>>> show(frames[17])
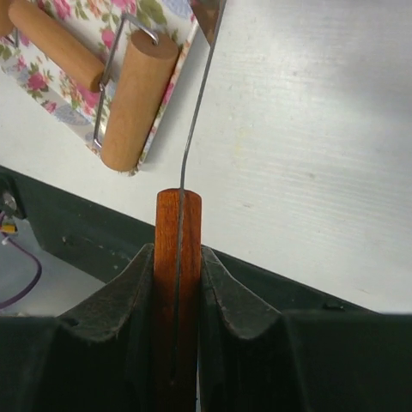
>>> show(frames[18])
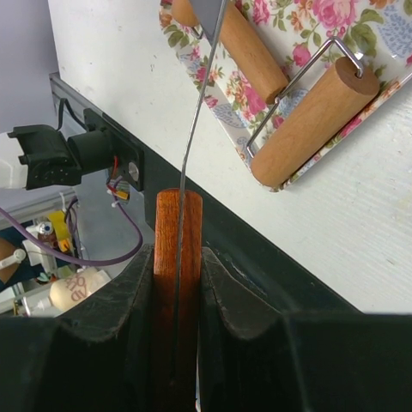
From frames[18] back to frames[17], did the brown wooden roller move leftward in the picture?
yes
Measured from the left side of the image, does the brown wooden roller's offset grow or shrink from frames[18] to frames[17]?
shrink
